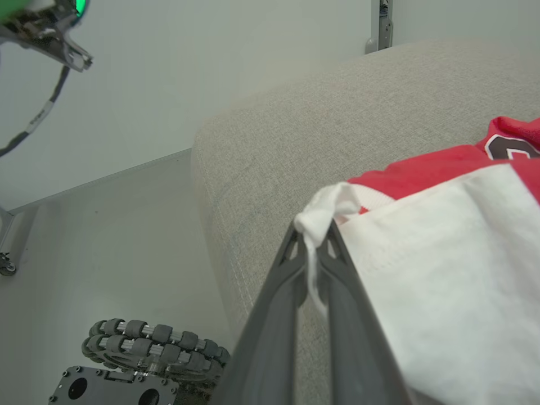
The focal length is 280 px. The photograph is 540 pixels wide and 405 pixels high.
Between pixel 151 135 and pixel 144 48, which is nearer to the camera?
pixel 144 48

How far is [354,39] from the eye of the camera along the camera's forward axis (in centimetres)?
81.2

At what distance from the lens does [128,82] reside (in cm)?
69.9

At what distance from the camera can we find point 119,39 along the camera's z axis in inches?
25.11

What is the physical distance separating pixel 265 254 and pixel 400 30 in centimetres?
103.4

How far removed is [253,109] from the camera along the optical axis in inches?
14.30

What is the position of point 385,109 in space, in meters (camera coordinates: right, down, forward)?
(0.127, -0.102, 0.293)

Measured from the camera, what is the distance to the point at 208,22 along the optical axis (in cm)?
68.1

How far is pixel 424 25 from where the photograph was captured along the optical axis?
2.633 feet

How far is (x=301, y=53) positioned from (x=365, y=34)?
0.215m

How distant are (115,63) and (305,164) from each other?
24.64 inches

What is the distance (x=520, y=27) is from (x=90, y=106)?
40.55 inches

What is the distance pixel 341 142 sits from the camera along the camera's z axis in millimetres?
270

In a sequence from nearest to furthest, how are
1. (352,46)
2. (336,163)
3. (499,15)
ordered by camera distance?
(336,163), (499,15), (352,46)

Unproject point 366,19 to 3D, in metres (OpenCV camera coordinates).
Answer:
(0.284, -0.541, 0.784)

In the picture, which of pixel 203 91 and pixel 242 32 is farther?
pixel 203 91

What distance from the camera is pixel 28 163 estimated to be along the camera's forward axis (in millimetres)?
743

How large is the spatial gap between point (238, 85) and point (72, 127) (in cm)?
42.6

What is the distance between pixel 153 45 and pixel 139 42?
0.030 meters

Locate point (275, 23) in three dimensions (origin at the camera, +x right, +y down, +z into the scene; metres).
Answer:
(0.015, -0.469, 0.722)

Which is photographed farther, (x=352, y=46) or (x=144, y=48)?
(x=352, y=46)

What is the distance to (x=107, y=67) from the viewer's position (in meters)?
0.662

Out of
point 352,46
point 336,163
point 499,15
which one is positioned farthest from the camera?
point 352,46
